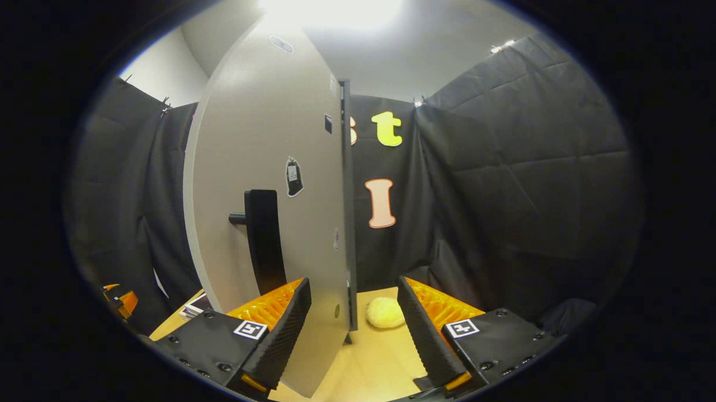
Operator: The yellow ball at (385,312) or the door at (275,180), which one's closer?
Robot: The door.
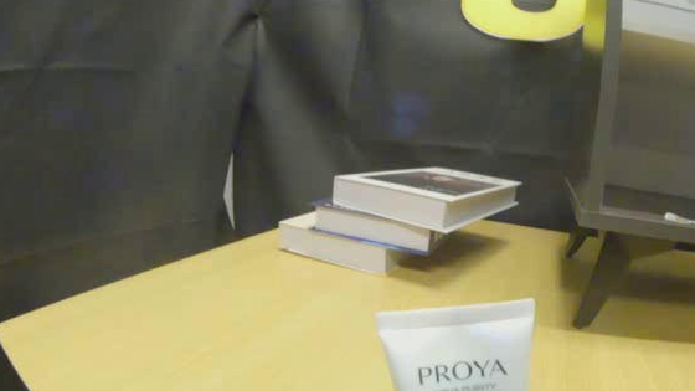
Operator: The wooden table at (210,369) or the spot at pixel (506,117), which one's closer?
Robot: The wooden table at (210,369).
